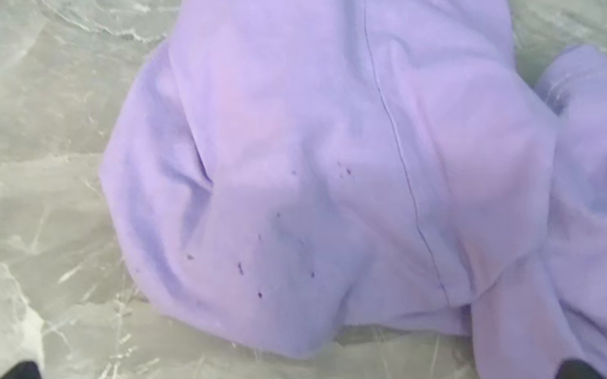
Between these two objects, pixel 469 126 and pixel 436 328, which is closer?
pixel 469 126

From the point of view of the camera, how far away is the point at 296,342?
20.2 centimetres

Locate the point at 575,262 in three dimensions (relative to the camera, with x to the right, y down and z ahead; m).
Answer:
(0.100, 0.023, 0.195)

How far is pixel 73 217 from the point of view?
0.905 ft

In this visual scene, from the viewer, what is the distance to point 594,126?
0.698 feet

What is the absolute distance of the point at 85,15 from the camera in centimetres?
33.8

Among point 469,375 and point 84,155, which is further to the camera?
point 84,155

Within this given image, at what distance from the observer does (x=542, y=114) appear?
0.194 metres

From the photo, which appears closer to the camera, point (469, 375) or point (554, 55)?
point (469, 375)

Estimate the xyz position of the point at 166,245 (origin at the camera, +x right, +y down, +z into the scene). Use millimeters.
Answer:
(-59, 21, 225)

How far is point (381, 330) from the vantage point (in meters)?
0.238

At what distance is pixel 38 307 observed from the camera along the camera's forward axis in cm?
25.8

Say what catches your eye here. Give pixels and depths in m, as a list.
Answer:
- lavender cloth [360, 126]: 0.205 m

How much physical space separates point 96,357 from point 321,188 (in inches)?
5.09

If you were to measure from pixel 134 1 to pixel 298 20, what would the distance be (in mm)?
178

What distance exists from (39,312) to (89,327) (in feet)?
0.091

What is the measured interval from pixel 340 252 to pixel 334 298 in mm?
16

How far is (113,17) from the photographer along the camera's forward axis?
334mm
